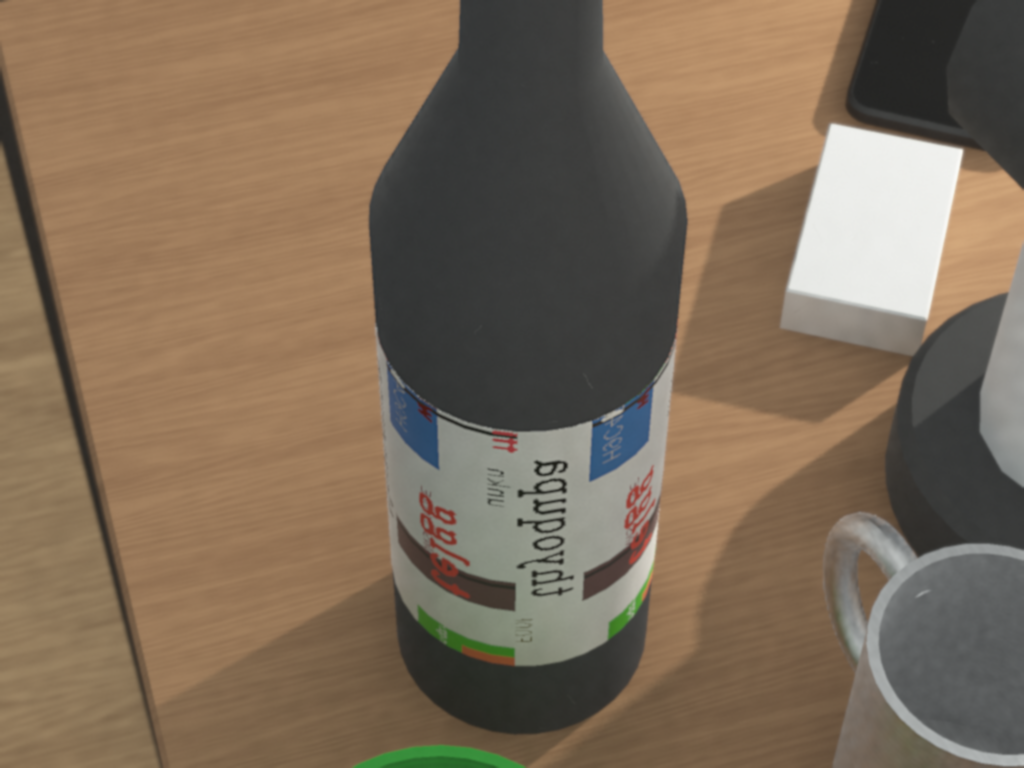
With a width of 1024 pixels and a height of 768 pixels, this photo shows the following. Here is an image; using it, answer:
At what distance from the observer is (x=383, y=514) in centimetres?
70.1

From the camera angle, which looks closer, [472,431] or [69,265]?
[472,431]

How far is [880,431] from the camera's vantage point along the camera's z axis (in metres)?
0.721

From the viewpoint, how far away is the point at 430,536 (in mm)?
587

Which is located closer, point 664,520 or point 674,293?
point 674,293

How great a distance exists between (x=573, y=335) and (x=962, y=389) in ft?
0.722

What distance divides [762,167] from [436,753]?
0.318 m

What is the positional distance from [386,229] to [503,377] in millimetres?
44

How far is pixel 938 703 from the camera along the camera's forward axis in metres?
0.645

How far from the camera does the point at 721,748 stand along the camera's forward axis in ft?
2.135

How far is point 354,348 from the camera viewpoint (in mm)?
741

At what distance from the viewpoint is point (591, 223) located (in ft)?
1.626

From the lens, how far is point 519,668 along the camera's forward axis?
623 millimetres

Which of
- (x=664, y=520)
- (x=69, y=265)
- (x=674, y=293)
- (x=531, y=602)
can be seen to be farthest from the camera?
(x=69, y=265)

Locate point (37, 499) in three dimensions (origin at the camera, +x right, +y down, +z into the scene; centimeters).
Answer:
(-39.0, 9.5, 182.9)

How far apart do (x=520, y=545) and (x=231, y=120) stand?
289mm

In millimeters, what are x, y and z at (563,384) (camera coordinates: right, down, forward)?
(12, 0, 521)
